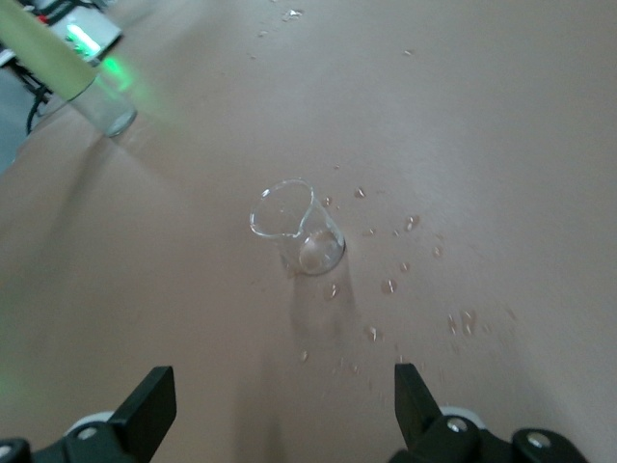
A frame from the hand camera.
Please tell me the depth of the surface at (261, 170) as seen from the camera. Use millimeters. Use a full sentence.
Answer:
The surface at (261, 170) appears at a camera distance of 392 mm.
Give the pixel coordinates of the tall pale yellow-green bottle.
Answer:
(43, 48)
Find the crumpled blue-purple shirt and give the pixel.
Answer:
I don't see a crumpled blue-purple shirt.
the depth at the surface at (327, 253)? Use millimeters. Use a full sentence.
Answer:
The estimated depth of the surface at (327, 253) from the camera is 292 mm.
